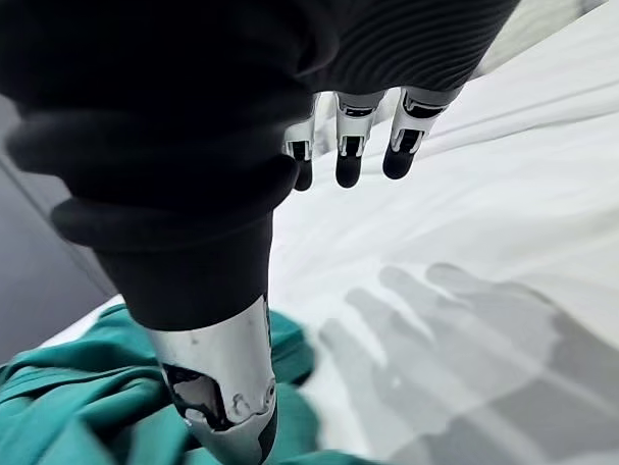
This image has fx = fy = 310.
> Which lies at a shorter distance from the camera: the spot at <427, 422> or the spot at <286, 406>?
spot at <427, 422>
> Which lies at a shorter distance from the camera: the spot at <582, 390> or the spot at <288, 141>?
spot at <582, 390>
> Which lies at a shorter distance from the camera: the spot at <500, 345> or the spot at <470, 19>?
spot at <470, 19>
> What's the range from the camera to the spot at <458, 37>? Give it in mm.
67
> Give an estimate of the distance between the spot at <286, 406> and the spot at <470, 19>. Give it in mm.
131
